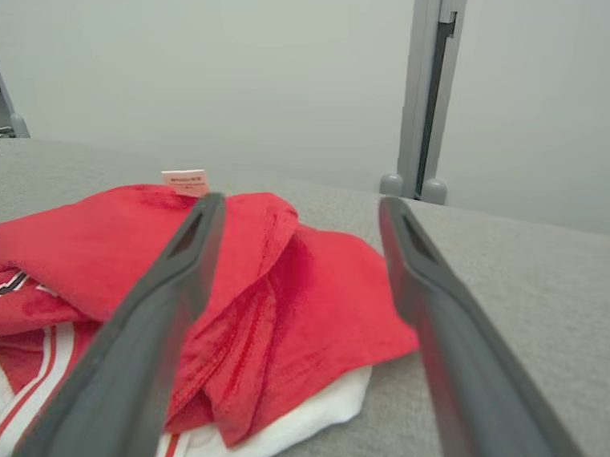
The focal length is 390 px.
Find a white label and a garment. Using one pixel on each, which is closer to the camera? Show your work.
White label: pixel (189, 187), depth ≈ 24.0 cm
Garment: pixel (296, 325), depth ≈ 20.3 cm
Compare the depths: 20.3 < 24.0
Answer: garment
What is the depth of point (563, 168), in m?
0.554
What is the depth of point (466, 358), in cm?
6.6
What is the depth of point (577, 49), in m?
0.483
